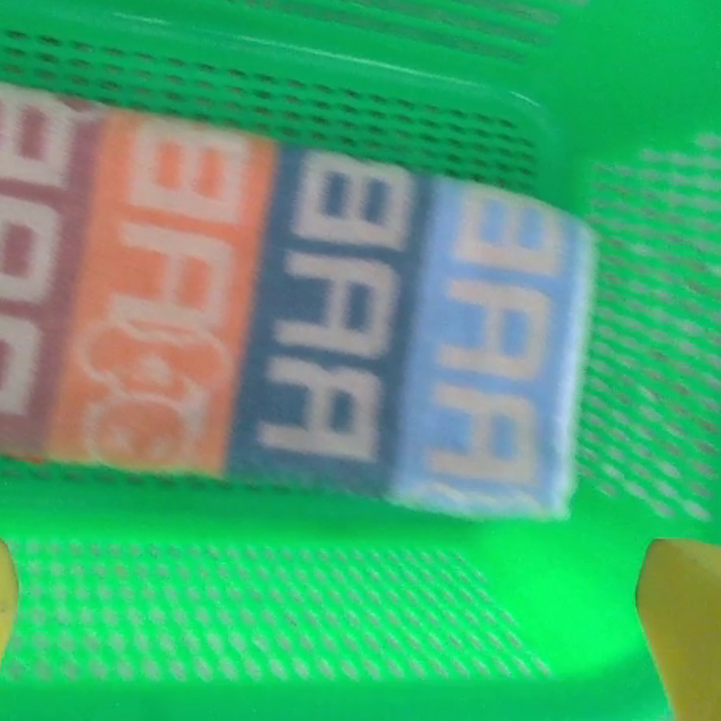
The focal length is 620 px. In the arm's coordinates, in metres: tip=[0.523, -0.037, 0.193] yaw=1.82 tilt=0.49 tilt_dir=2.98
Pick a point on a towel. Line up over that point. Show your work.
Towel: pixel (92, 284)
Spot straight below the gripper: (249, 438)
Gap right in the image ≈ -0.055 m
Gap up in the image ≈ 0.055 m
Image right, in the arm's axes = (cos(yaw), sin(yaw)) = (cos(1.82), sin(1.82)) = (-0.247, 0.969)
Image up, in the arm's axes = (-sin(yaw), cos(yaw)) = (-0.969, -0.247)
Move = gap right × image right + gap up × image up = -0.055 × (-0.247, 0.969) + 0.055 × (-0.969, -0.247) = (-0.040, -0.067) m
Target = tip + move = (0.523, -0.037) + (-0.040, -0.067) = (0.483, -0.104) m
Length of the move = √((-0.040)² + (-0.067)²) = 0.078 m
Already lined up (within 0.02 m)? 0.078 ≥ 0.02, so no
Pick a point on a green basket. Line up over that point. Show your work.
Green basket: pixel (634, 94)
Spot straight below the gripper: (249, 438)
Gap right in the image ≈ 0.143 m
Gap up in the image ≈ 0.127 m
Image right, in the arm's axes = (cos(yaw), sin(yaw)) = (cos(1.82), sin(1.82)) = (-0.247, 0.969)
Image up, in the arm's axes = (-sin(yaw), cos(yaw)) = (-0.969, -0.247)
Move = gap right × image right + gap up × image up = 0.143 × (-0.247, 0.969) + 0.127 × (-0.969, -0.247) = (-0.158, 0.107) m
Target = tip + move = (0.523, -0.037) + (-0.158, 0.107) = (0.365, 0.070) m
Length of the move = √((-0.158)² + 0.107²) = 0.191 m
Already lined up (within 0.02 m)? 0.191 ≥ 0.02, so no
